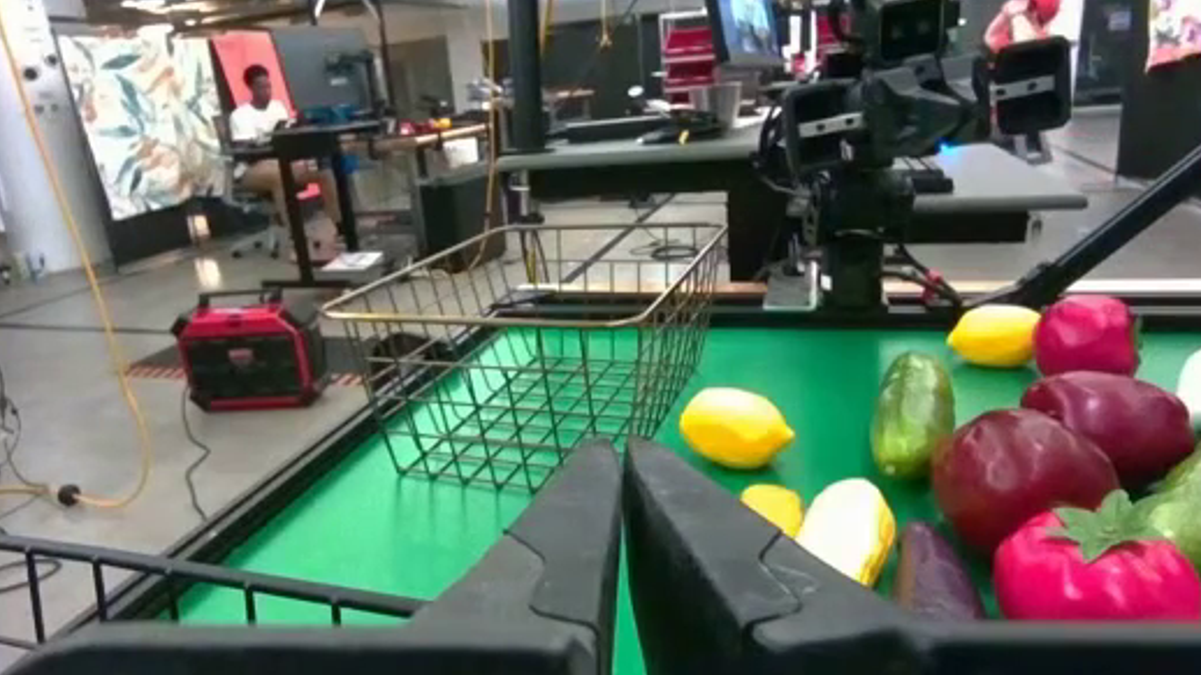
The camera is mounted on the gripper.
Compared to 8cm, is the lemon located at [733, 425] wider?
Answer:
no
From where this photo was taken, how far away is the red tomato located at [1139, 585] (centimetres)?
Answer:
From the viewpoint of this photo, the red tomato located at [1139, 585] is 26.8cm away.
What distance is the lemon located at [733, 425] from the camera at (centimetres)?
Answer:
The distance from the camera to the lemon located at [733, 425] is 46.8cm.
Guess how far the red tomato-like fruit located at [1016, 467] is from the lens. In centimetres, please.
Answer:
Seen from the camera, the red tomato-like fruit located at [1016, 467] lies at a depth of 35.2cm.
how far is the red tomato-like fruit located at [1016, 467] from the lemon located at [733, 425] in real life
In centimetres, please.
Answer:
The Euclidean distance from the lemon located at [733, 425] to the red tomato-like fruit located at [1016, 467] measures 15.8cm.
